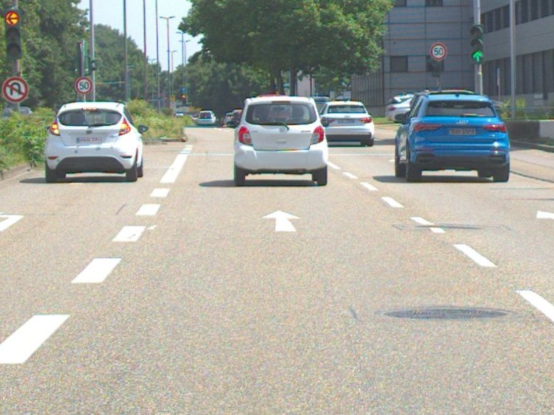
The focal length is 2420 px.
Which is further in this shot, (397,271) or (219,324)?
(397,271)

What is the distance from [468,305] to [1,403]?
20.9 feet

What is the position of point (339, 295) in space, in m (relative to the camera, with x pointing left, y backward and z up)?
(-0.48, -18.62, -0.67)

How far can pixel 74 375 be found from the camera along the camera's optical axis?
1325 centimetres

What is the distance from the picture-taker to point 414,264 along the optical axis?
2212 cm

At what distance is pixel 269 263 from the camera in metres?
22.2

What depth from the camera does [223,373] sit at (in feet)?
43.6

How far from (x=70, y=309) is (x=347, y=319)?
2103 millimetres

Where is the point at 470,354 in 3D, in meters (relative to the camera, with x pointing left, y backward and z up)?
(-1.16, -14.55, -0.88)

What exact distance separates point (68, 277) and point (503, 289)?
3705 mm

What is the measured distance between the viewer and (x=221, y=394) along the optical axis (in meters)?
12.3

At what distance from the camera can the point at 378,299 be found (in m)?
18.3

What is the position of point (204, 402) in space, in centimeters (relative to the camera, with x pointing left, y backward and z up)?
(36, -1218, -97)

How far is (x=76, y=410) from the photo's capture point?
11738 millimetres

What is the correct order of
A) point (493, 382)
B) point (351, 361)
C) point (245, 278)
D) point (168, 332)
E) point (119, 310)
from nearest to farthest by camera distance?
point (493, 382)
point (351, 361)
point (168, 332)
point (119, 310)
point (245, 278)

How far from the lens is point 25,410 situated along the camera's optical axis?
464 inches

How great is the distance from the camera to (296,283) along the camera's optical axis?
19714mm

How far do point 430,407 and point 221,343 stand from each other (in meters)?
3.07

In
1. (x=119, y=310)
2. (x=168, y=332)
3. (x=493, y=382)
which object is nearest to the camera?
(x=493, y=382)

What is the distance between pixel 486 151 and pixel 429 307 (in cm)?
2467

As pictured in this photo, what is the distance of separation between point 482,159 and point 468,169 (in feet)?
1.43

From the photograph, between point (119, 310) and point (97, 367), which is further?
point (119, 310)

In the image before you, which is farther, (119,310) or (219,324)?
(119,310)
